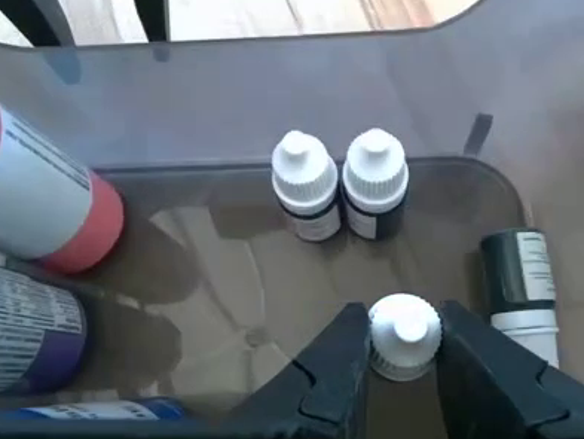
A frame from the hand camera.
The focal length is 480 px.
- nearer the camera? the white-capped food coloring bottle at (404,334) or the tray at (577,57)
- The white-capped food coloring bottle is in front.
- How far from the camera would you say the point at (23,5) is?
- Around 6.8 inches.
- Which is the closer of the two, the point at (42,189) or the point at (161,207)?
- That's the point at (42,189).
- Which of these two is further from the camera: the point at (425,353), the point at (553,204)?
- The point at (553,204) is the farther one.
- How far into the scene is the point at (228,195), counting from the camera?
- Depth: 6.4 inches.
